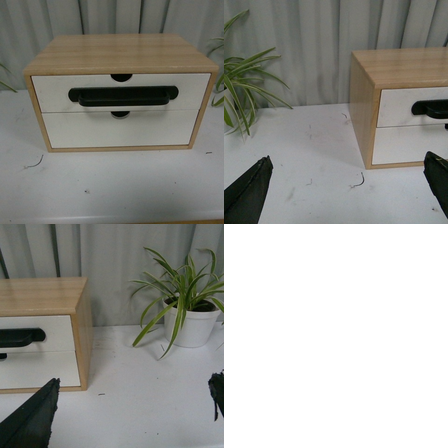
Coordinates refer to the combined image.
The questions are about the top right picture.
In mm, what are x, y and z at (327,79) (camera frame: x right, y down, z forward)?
(-28, -108, 624)

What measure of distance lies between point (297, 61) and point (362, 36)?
20.8cm

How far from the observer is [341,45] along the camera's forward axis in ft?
1.842

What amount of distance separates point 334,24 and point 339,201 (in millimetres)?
463

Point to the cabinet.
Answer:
(410, 65)

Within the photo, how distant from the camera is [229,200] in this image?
6.6cm

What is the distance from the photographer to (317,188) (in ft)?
1.244

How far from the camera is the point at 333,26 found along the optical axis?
0.542 m

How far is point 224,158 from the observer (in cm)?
44.0

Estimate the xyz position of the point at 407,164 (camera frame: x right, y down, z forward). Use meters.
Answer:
(0.160, 0.117, 0.424)

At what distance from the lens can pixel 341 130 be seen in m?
0.555

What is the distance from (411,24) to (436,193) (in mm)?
560

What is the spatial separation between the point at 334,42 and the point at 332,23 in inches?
2.09

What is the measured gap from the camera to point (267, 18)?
50.5 cm

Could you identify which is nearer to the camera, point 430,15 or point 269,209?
point 269,209

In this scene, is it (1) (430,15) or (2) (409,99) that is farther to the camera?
(1) (430,15)

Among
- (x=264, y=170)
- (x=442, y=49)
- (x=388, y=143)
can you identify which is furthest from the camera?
(x=442, y=49)

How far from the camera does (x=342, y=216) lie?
1.086ft
